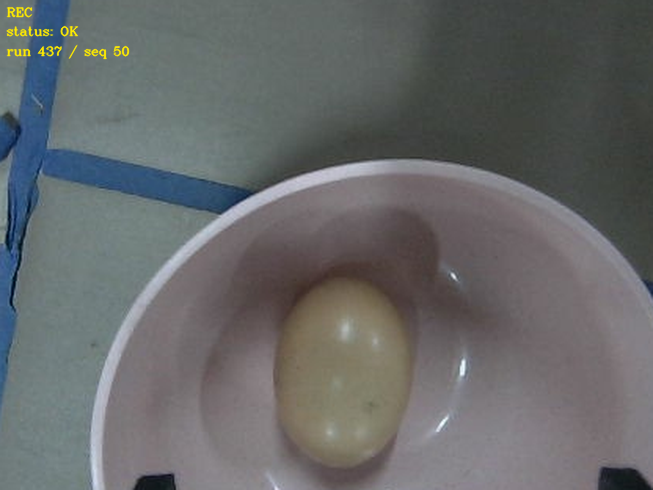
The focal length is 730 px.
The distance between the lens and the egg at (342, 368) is 0.202 m.
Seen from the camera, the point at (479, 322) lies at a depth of 0.225 m.
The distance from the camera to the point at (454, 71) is 0.215 m.
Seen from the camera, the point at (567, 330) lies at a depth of 0.205 m.
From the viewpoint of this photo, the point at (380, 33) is 0.212 m away.
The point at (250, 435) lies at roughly 0.226 m from the camera.
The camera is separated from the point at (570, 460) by 0.209 m.
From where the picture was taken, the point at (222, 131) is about 0.215 m away.
